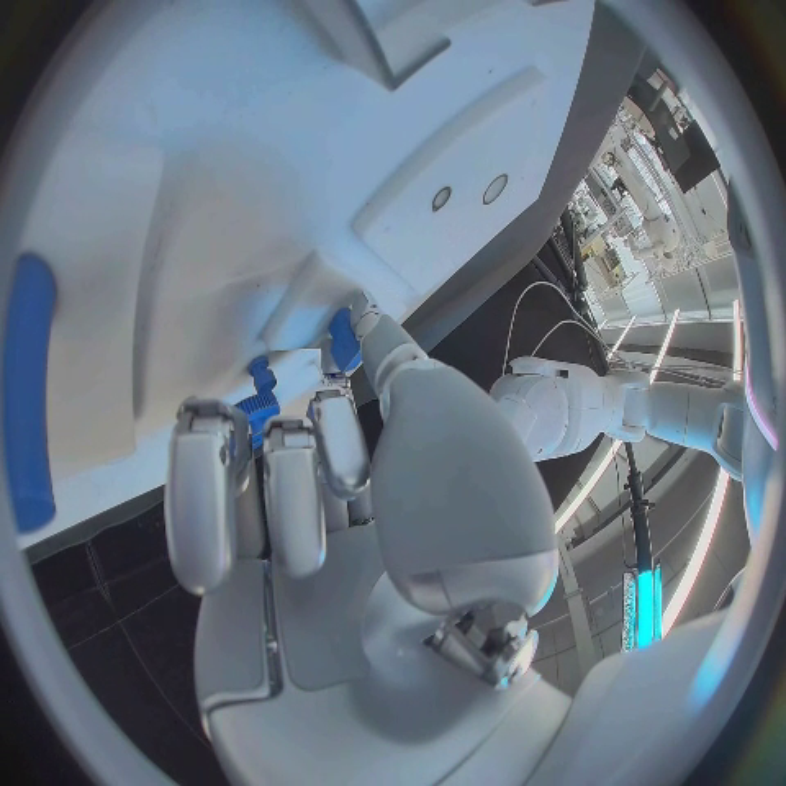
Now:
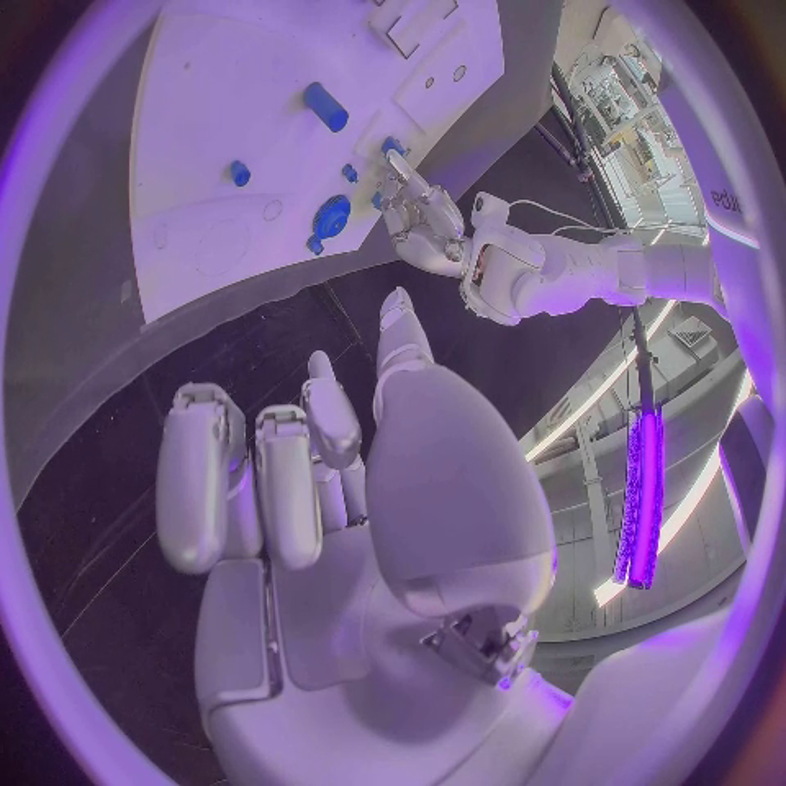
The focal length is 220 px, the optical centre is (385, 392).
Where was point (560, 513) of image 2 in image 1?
[542, 627]
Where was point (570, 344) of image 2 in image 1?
[550, 478]
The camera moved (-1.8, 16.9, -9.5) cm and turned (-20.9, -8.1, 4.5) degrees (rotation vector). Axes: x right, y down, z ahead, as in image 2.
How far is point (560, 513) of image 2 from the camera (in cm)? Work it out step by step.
Same point in image 1: (542, 627)
Lens distortion: too large to triangulate
Estimated depth ≈ 207.8 cm
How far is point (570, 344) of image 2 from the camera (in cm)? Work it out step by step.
Same point in image 1: (550, 478)
Lens distortion: too large to triangulate
Estimated depth ≈ 95.9 cm
